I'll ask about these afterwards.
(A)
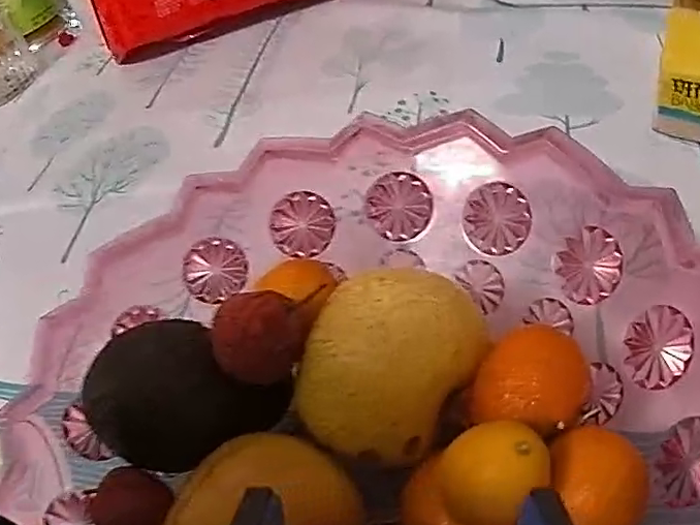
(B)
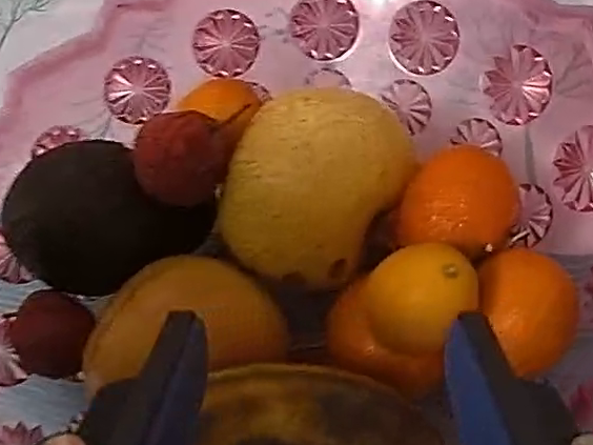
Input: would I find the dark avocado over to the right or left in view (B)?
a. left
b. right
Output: a
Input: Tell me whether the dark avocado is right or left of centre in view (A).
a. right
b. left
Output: b
